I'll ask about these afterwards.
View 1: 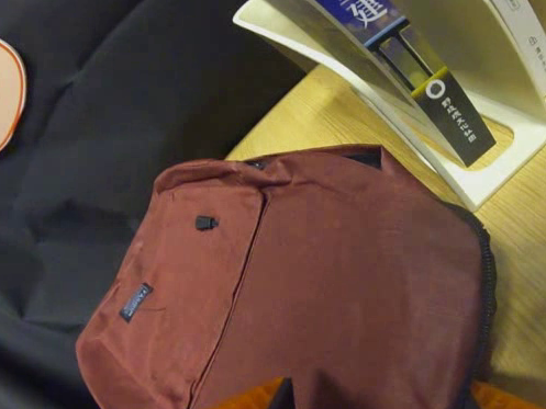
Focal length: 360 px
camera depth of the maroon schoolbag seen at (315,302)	194 millimetres
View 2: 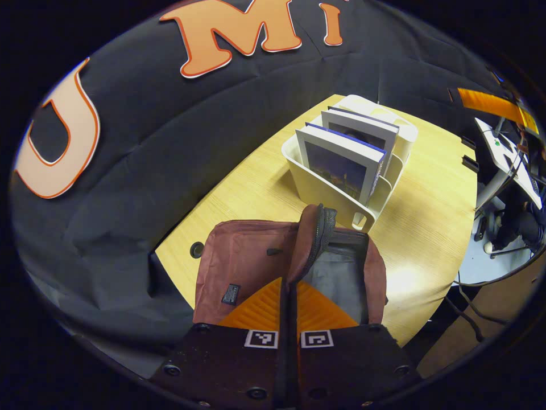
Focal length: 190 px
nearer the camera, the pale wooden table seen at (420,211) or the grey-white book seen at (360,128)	The grey-white book
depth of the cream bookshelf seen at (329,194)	357 millimetres
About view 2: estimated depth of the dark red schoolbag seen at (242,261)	357 millimetres
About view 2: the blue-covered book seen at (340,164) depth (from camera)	294 millimetres
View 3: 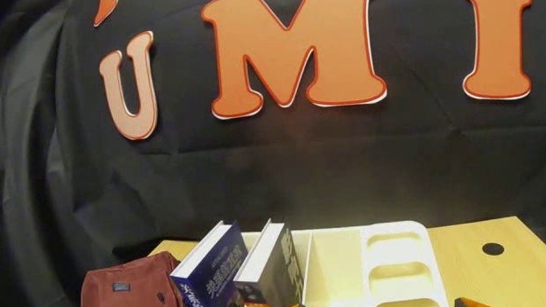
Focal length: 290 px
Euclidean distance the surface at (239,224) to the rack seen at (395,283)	501 millimetres
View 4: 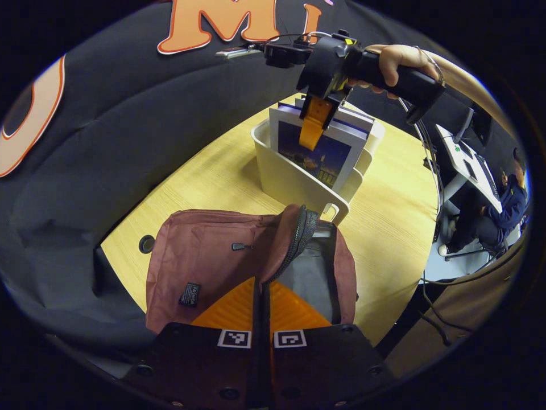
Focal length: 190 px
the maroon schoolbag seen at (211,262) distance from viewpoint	296 millimetres
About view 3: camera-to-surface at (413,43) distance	449 millimetres
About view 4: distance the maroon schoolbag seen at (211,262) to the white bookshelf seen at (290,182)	228 millimetres
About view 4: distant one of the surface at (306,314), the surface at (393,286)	The surface at (393,286)
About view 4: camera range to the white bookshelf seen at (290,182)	358 millimetres
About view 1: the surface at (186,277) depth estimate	309 millimetres
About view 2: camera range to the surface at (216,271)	348 millimetres
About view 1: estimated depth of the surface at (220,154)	644 millimetres
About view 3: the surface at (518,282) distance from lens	347 millimetres
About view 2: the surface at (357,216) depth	351 millimetres
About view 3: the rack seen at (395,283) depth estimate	319 millimetres
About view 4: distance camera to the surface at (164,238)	300 millimetres
